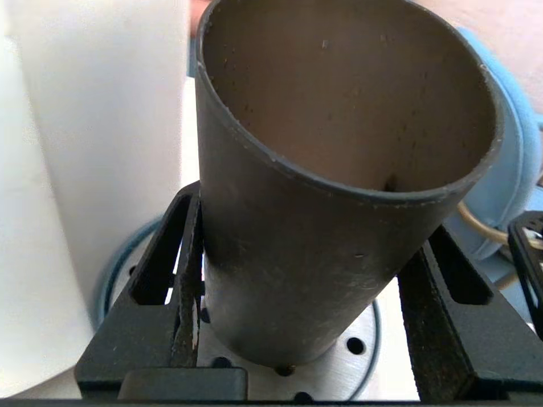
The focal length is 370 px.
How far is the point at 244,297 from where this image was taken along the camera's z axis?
113 mm

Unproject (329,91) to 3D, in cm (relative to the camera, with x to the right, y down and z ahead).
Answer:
(2.0, -3.8, 12.7)

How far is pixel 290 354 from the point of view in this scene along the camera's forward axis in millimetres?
139

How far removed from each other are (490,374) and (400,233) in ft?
0.107

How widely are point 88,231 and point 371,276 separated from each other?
0.110m

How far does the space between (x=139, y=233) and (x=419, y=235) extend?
14.2 centimetres

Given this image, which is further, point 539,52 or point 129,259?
point 539,52

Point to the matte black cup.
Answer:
[339,170]

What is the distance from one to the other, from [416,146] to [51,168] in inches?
4.48

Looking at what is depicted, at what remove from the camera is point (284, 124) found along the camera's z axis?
136 millimetres

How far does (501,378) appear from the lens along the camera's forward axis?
73mm

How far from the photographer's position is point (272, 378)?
14.5 cm

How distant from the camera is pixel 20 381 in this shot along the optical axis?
6.50 inches

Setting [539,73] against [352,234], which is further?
[539,73]

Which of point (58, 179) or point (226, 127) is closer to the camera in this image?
point (226, 127)

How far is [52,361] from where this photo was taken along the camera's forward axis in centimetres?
16.8

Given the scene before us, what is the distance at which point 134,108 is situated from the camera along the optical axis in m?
0.145

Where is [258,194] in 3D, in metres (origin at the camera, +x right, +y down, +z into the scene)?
(-0.002, -0.002, 0.075)
